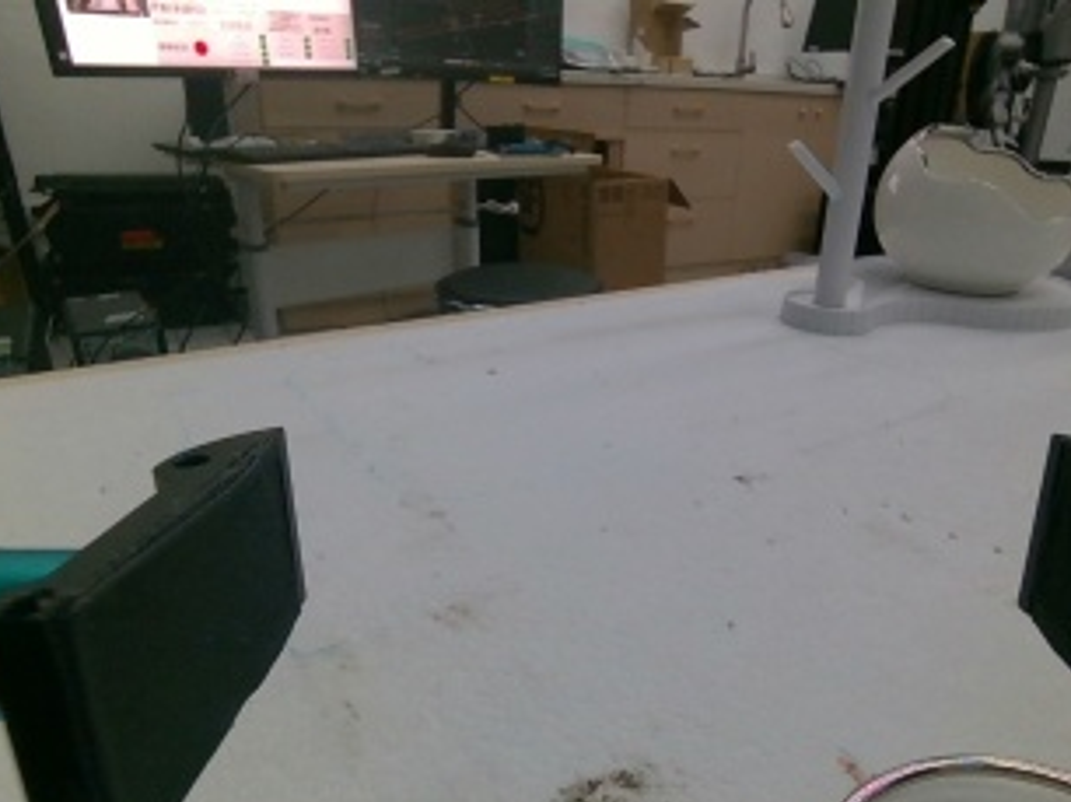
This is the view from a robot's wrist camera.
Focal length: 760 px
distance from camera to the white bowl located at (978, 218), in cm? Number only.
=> 48.7
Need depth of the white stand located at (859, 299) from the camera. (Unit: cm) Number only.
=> 50.8
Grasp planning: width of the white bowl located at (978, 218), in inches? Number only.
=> 5.1
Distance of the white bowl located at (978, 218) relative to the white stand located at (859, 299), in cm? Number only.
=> 8.8
